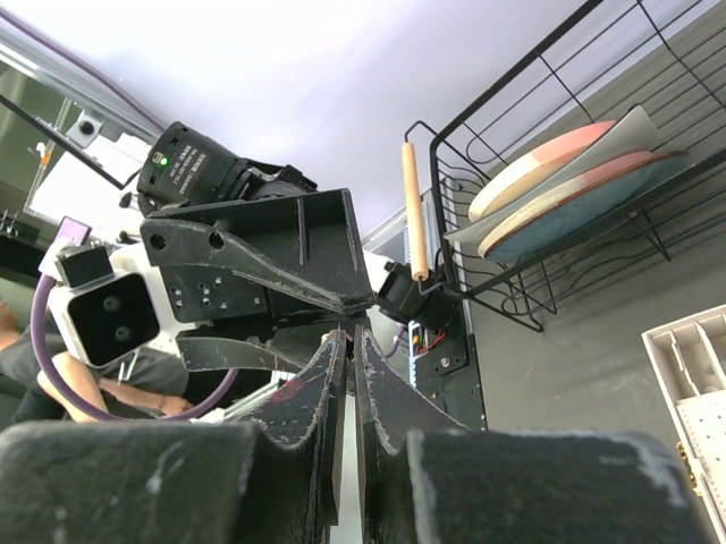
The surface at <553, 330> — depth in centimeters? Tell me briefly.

56.1 cm, roughly.

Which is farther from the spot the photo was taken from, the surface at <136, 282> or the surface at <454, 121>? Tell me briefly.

It's the surface at <454, 121>.

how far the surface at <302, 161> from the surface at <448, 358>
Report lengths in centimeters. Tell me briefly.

My estimate is 46.2 cm.

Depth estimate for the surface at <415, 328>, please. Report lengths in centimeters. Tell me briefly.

Somewhere near 76.8 cm.

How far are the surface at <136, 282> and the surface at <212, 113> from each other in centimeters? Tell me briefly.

It's about 62.4 cm.

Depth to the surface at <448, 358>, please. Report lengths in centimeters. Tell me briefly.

67.1 cm.

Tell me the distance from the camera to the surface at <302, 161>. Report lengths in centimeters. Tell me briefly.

It's roughly 85.4 cm from the lens.

